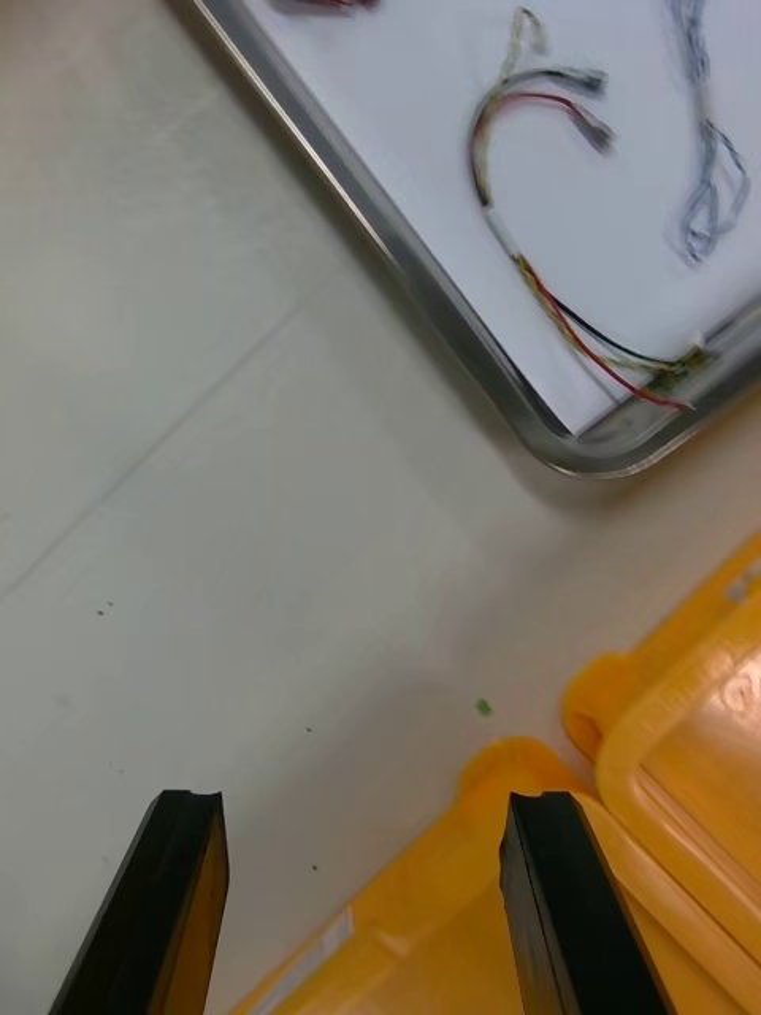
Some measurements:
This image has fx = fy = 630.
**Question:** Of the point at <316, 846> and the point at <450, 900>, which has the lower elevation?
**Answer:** point at <316, 846>

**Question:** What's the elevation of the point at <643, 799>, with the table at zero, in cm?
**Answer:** 6.4

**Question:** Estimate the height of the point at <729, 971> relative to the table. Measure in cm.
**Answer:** 6.4

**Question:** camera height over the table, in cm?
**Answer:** 28.2

